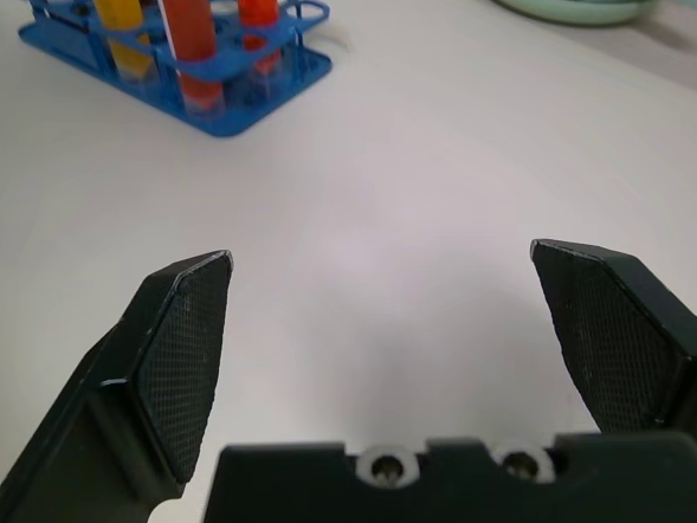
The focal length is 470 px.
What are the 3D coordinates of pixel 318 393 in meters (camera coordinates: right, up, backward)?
(-0.012, -0.053, -0.186)

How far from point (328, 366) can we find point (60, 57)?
335mm

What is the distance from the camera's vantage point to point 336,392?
187mm

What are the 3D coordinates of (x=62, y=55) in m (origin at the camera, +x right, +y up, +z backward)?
(-0.222, 0.160, -0.355)

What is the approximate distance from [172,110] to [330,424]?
0.781 ft

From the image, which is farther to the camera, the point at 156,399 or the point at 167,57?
the point at 167,57

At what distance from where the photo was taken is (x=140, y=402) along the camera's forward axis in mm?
61

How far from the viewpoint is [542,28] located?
41.8 centimetres

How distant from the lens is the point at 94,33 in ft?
1.03

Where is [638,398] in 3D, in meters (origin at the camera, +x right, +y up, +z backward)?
(0.042, -0.020, -0.069)

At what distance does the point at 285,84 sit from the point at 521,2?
9.29 inches

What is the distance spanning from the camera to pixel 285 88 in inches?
13.02

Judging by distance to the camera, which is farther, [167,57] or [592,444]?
[167,57]

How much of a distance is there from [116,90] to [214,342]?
0.31 metres

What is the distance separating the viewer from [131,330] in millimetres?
67

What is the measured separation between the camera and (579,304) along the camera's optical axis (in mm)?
86

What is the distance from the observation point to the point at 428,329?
0.668 ft

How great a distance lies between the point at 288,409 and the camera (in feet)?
0.60

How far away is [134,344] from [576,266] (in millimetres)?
76

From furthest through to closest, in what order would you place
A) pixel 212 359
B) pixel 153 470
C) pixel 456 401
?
1. pixel 456 401
2. pixel 212 359
3. pixel 153 470

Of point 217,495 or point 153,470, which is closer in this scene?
point 217,495

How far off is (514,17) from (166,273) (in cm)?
45.8

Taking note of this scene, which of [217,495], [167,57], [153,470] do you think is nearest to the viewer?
[217,495]
